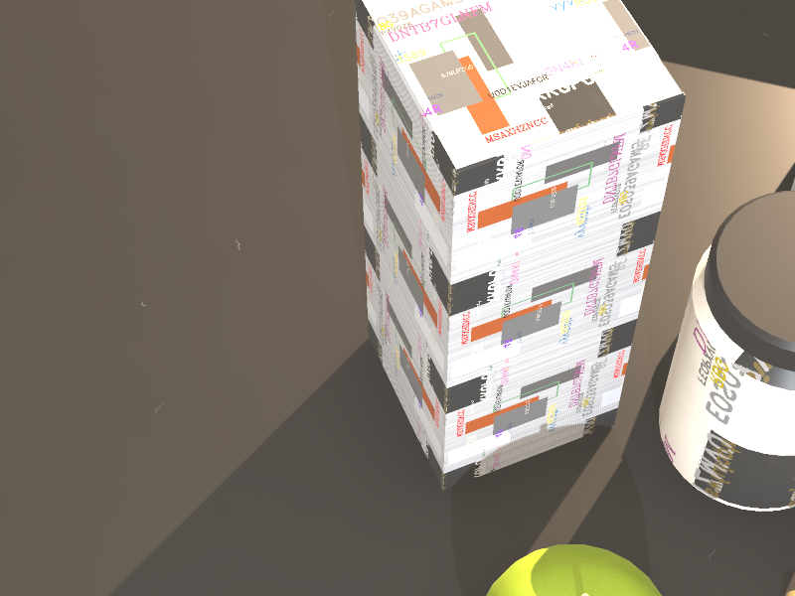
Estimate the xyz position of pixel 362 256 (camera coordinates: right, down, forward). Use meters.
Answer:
(-0.015, -0.017, 0.658)

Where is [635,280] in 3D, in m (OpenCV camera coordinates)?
(0.078, -0.006, 0.528)

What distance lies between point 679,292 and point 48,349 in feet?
0.832

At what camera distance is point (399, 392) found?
61.4cm

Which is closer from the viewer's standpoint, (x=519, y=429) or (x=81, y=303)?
(x=519, y=429)

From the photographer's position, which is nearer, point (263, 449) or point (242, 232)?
point (263, 449)

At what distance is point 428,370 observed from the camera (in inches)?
21.72

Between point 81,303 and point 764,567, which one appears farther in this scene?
point 81,303

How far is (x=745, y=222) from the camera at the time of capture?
527 millimetres

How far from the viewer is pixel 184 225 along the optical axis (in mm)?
667

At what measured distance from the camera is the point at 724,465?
1.861 feet

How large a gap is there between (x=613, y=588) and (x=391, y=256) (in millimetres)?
134

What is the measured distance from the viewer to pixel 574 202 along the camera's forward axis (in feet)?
1.556

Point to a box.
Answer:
(508, 215)

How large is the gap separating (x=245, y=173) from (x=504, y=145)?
258 millimetres

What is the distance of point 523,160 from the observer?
446mm

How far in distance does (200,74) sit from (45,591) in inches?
9.81

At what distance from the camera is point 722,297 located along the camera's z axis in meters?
0.512
